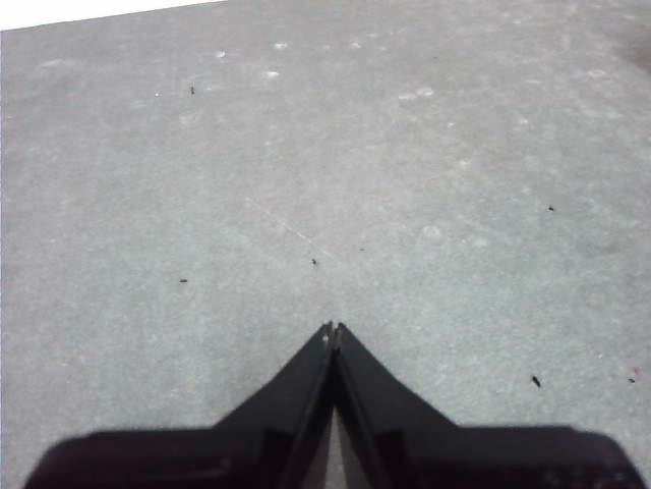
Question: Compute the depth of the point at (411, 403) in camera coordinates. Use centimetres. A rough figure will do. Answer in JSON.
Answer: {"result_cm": 9}

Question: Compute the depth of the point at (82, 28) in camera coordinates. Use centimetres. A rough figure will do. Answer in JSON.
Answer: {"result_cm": 59}

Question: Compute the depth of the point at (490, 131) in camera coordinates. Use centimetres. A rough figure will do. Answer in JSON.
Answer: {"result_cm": 35}

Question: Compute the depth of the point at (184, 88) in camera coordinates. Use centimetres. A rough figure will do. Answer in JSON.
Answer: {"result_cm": 44}

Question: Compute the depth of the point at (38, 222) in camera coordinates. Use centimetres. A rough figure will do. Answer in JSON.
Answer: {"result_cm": 30}

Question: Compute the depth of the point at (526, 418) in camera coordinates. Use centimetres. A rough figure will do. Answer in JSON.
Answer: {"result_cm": 19}

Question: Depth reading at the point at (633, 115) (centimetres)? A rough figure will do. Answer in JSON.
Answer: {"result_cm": 35}

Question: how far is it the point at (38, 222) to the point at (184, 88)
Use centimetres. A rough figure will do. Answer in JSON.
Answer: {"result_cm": 20}

